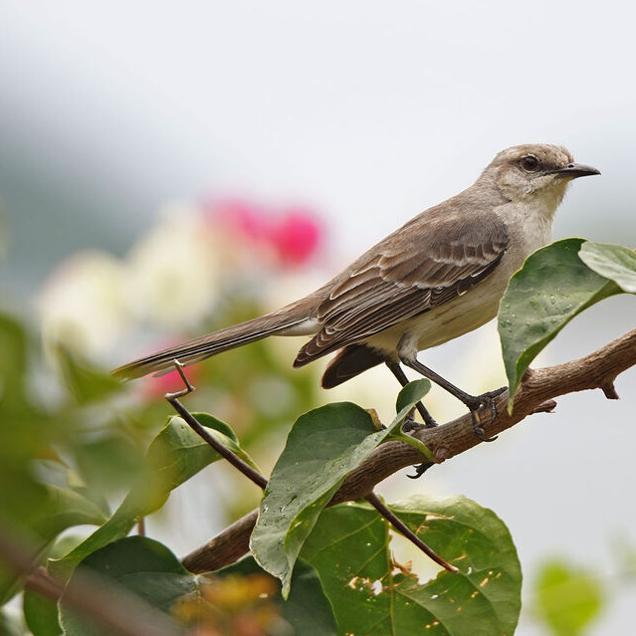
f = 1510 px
Input: How long is the large green leaf at (317,475)? Give it in inches.
Output: 4.2 inches.
